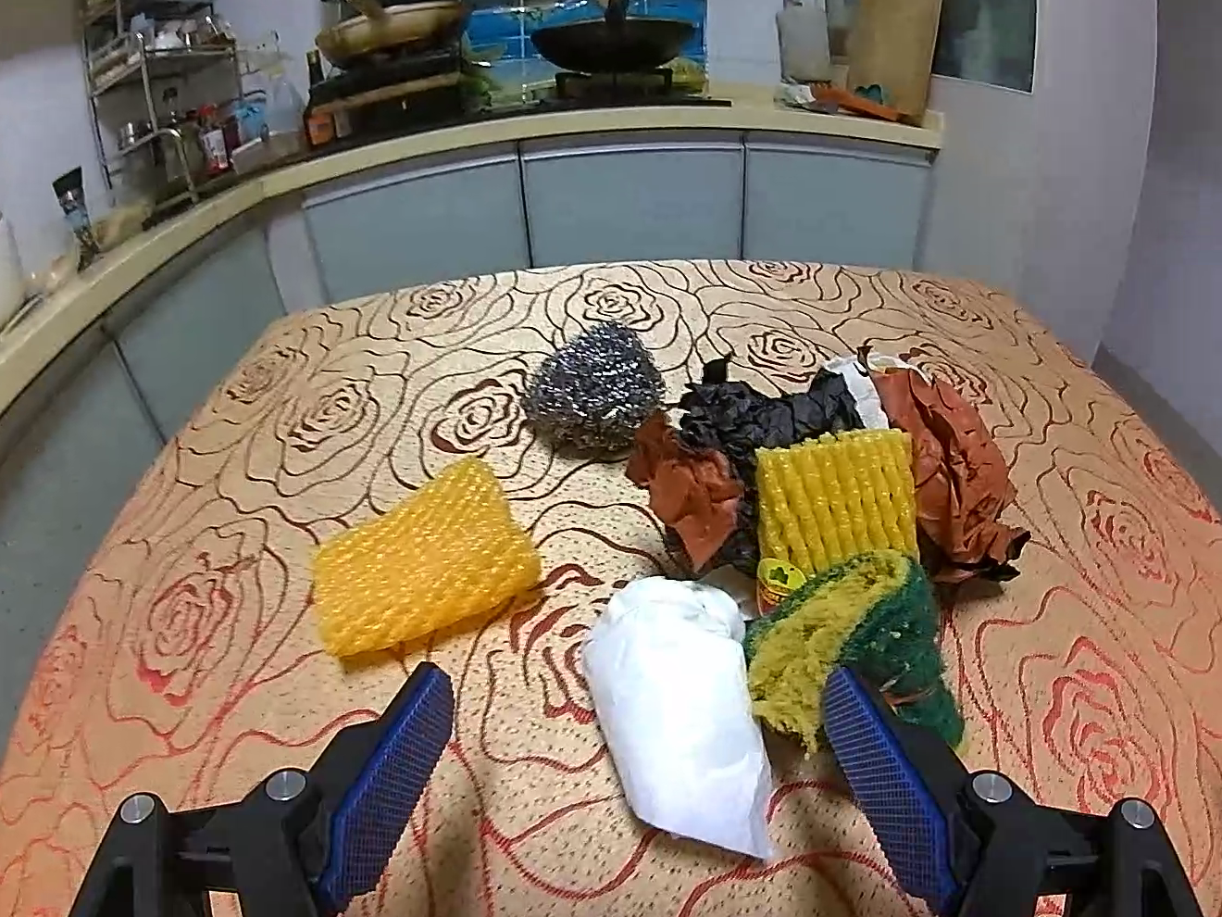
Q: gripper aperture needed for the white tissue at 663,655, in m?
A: About 0.03 m, judging by the image.
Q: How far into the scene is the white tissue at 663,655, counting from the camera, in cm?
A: About 13 cm.
